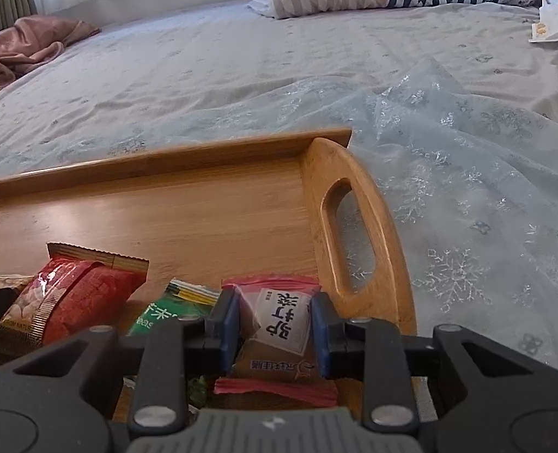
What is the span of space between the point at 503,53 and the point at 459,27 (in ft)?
0.69

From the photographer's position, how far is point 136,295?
212 mm

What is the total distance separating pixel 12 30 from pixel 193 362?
1505mm

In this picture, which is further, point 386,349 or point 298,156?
point 298,156

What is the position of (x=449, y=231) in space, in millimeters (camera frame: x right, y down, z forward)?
(100, 4, 225)

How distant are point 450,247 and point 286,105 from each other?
0.24 m

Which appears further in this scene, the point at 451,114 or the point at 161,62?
the point at 161,62

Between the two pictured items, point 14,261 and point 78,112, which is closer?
point 14,261

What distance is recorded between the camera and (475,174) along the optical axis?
26.0 cm

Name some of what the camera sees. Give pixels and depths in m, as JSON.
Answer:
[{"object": "sheer snowflake cloth", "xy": [498, 203], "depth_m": 0.232}, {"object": "red packet", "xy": [73, 297], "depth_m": 0.167}, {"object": "pink-edged snack packet", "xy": [274, 335], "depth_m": 0.127}]

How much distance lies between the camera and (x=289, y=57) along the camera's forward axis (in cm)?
60.7

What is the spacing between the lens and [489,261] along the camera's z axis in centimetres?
20.0

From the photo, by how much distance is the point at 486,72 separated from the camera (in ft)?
1.56

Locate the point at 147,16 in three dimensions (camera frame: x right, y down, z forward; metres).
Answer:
(-0.535, -0.846, 1.426)

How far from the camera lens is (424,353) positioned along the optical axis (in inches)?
3.38

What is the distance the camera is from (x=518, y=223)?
0.21m

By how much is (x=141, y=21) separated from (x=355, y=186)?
145.1 centimetres

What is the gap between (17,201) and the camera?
0.31 meters
